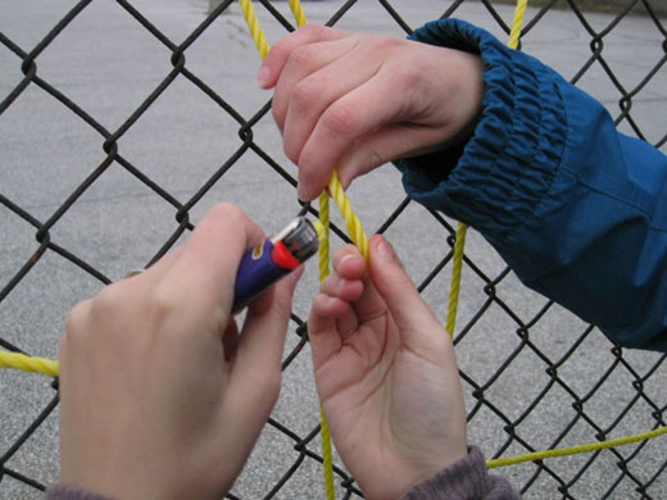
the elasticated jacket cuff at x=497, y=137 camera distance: 53 centimetres
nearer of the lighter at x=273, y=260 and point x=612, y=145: The lighter at x=273, y=260
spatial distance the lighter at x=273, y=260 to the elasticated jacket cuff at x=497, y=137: 15 centimetres
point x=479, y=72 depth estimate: 54 centimetres
